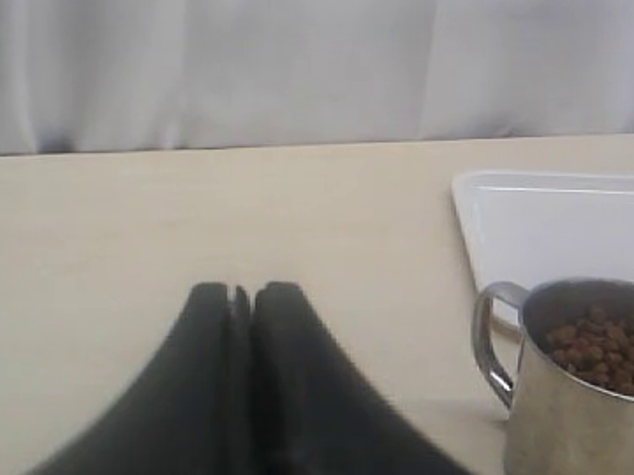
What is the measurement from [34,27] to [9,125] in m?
0.085

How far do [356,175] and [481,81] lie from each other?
0.138 m

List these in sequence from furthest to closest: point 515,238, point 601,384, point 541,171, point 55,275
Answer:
point 541,171 → point 515,238 → point 55,275 → point 601,384

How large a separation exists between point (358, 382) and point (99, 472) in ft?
0.103

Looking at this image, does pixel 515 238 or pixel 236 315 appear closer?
pixel 236 315

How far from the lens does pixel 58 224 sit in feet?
1.915

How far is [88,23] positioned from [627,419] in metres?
0.467

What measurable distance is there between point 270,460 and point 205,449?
0.058 ft

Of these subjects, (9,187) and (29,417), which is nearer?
(29,417)

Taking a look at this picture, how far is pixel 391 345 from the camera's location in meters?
0.483

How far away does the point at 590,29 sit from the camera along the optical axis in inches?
27.64

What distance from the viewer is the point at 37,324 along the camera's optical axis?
48.5 centimetres

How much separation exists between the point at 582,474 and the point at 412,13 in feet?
1.337

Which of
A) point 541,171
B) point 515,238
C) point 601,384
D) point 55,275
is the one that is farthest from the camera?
point 541,171

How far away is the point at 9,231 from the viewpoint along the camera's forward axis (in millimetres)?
575

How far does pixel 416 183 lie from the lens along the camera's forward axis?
0.656 m

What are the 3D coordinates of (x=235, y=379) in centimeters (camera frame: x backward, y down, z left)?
(-9.3, 1.5, 0.9)

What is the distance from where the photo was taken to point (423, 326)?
0.498 meters

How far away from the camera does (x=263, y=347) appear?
0.101 metres

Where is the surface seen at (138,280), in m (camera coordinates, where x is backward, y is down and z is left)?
(-0.528, 0.026, 0.109)

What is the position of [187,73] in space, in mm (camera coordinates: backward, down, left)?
(-664, -128, 101)

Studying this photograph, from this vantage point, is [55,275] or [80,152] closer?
[55,275]

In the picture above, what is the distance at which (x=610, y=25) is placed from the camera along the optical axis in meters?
0.703
